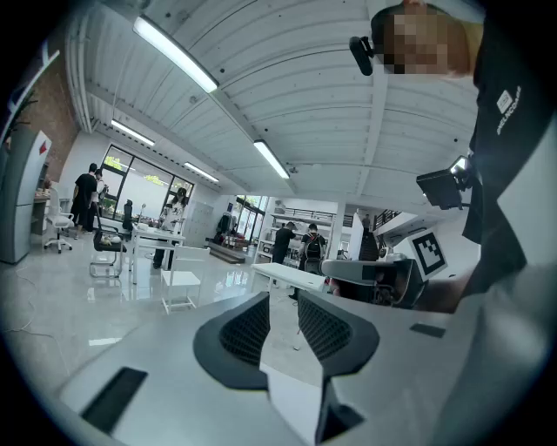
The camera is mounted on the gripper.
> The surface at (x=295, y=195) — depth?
407.7 centimetres
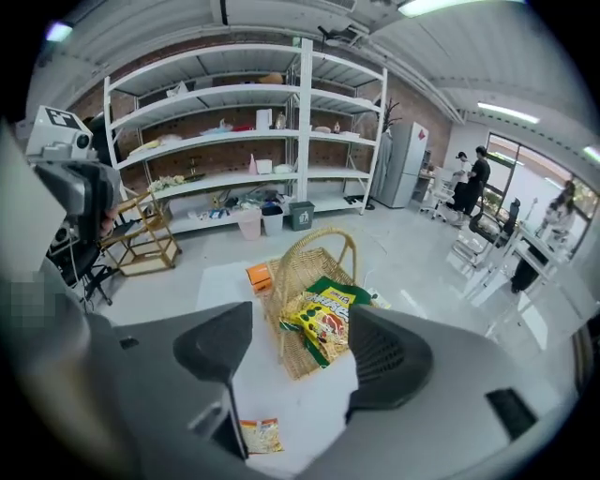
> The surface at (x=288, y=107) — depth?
141.7 centimetres
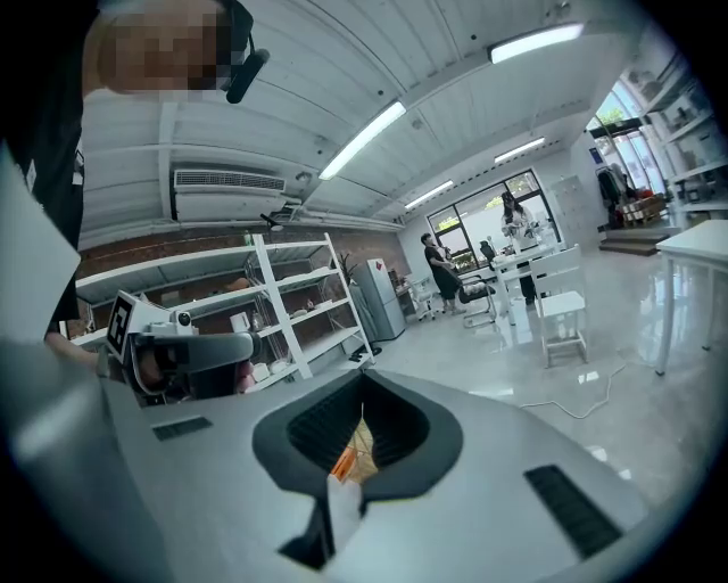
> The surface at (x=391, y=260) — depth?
484.8 centimetres
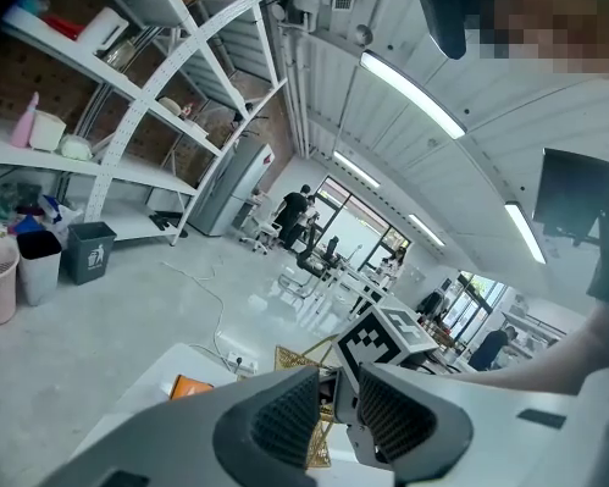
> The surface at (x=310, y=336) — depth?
173.3 centimetres
